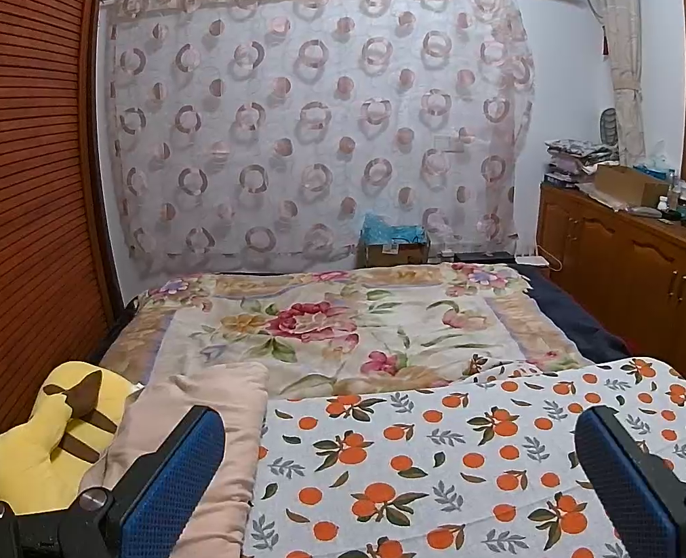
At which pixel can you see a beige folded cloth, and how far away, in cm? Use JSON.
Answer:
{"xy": [236, 472], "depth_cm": 31.8}

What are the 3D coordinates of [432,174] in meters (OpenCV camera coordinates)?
(0.434, -0.518, 2.001)

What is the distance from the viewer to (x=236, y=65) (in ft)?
5.697

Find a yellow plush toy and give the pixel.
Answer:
[48,436]

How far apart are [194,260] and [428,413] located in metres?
1.877

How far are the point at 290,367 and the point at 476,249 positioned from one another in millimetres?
1456

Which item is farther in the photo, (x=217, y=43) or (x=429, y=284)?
(x=217, y=43)

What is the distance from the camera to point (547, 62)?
1794mm

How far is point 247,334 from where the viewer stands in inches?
43.48

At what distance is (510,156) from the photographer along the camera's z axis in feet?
6.395

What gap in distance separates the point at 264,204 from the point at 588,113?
179.7cm

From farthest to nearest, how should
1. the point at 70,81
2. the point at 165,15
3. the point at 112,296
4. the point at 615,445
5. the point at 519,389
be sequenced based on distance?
the point at 165,15 > the point at 112,296 > the point at 70,81 > the point at 519,389 > the point at 615,445

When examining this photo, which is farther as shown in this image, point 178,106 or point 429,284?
point 178,106

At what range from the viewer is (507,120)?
188.3 centimetres

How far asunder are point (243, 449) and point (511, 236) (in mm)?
2045

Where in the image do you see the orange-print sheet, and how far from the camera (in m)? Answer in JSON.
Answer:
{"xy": [442, 517], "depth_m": 0.286}

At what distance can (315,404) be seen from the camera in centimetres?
43.0

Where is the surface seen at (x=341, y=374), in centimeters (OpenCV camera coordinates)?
(-0.6, 20.8, 90.6)

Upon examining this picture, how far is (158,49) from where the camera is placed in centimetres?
165.0

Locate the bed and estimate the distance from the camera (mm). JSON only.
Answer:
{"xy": [551, 328], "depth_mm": 1063}

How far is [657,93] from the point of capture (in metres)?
1.440
